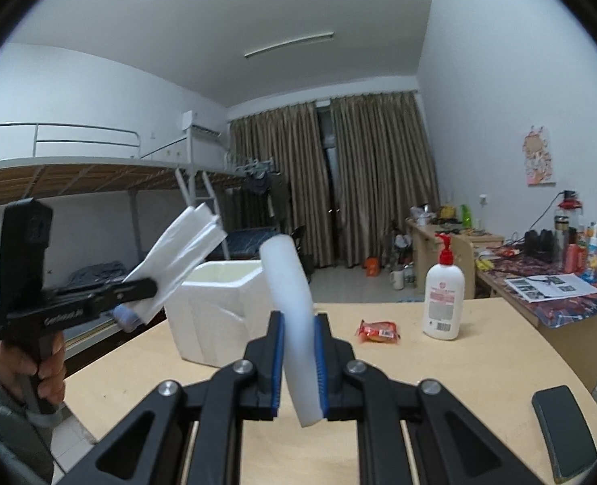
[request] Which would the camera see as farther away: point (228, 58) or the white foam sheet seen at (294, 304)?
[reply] Point (228, 58)
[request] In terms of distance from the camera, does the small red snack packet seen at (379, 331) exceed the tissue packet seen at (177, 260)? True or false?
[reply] True
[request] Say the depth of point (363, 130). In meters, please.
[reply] 3.396 m
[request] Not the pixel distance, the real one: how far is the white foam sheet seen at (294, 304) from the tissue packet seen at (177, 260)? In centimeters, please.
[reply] 13.9 cm
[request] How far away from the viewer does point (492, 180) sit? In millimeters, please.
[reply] 1419 mm
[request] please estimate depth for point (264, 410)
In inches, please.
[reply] 2.3 in
